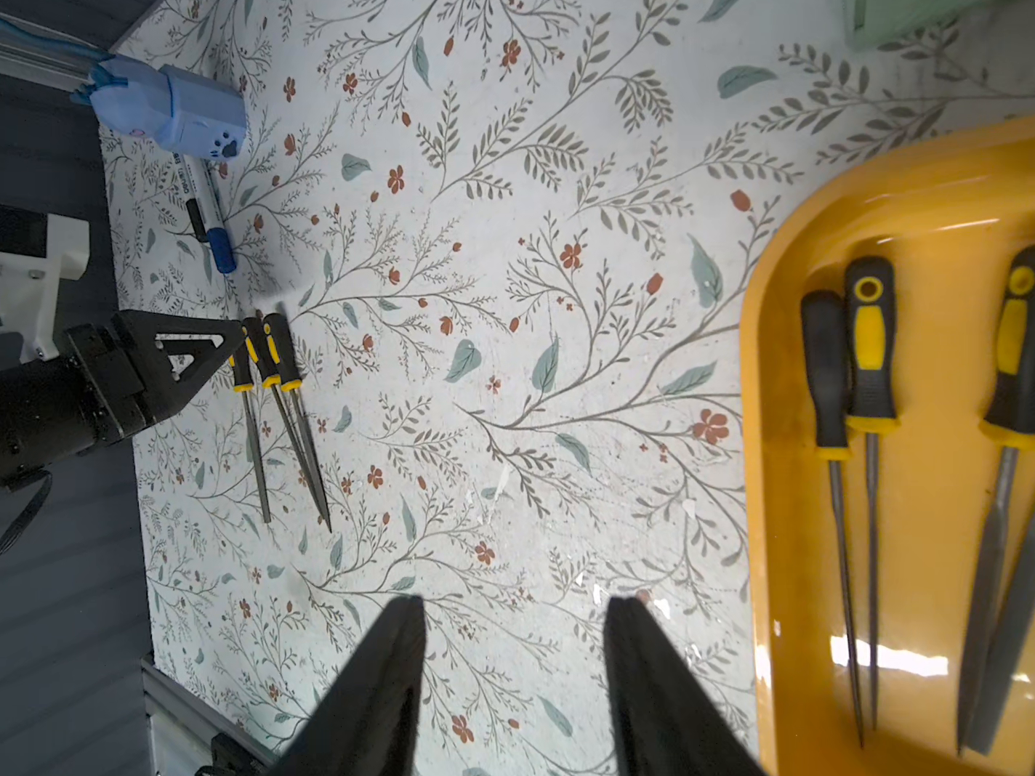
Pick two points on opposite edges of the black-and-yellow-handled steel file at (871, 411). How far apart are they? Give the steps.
Physical size ≈ 16.4 cm
Opposite edges: (869, 256), (877, 689)
Size in the image = sqrt((877 - 869)^2 + (689 - 256)^2) = 433 px
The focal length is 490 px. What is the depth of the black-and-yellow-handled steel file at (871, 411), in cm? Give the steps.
Distance from the camera = focal length * physical size / size in the image = 490 * 16.4 / 433 = 18.6 cm
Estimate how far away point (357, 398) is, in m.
0.375
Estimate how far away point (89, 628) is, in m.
0.616
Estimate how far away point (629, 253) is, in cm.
24.9
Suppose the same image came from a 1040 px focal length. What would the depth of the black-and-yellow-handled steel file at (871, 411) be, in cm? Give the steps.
Distance from the camera = focal length * physical size / size in the image = 1040 * 16.4 / 433 = 39.4 cm
